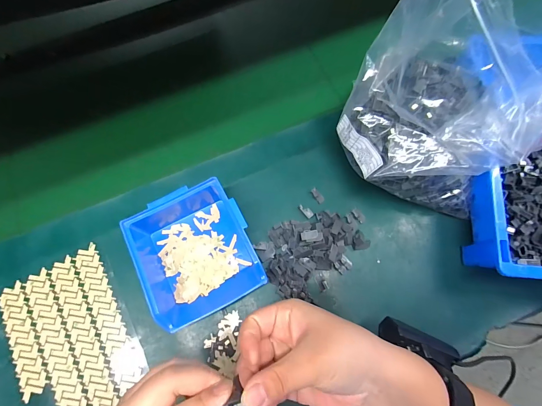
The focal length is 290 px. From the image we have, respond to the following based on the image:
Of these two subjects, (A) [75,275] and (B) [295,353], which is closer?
(B) [295,353]

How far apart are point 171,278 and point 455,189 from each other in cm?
36.9

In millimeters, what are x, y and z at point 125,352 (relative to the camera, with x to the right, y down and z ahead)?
(-173, 178, 348)

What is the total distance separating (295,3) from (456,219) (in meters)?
0.503

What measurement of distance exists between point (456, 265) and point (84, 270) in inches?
18.77

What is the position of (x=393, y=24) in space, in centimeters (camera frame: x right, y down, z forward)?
(11.2, -16.4, 26.8)

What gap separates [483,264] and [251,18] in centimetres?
57.9

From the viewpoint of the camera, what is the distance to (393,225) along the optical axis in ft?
1.269

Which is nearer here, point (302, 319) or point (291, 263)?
point (302, 319)

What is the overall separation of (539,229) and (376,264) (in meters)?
0.186

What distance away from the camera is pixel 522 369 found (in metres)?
1.046

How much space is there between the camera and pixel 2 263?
0.382m

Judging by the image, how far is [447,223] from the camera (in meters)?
0.385

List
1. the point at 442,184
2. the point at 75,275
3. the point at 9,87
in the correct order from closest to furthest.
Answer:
the point at 442,184 → the point at 75,275 → the point at 9,87

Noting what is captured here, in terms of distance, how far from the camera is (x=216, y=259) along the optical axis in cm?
37.3

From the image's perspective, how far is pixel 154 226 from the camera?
382 millimetres

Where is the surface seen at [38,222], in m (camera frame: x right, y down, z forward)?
(-0.312, 0.026, 0.391)

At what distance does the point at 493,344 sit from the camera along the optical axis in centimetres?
111.0

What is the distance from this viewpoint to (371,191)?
0.396 meters

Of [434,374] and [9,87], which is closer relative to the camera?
[434,374]

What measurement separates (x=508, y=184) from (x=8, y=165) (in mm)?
694

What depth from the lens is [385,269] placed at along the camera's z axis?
37.1cm

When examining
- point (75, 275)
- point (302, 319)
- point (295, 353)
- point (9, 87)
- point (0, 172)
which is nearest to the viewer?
point (295, 353)
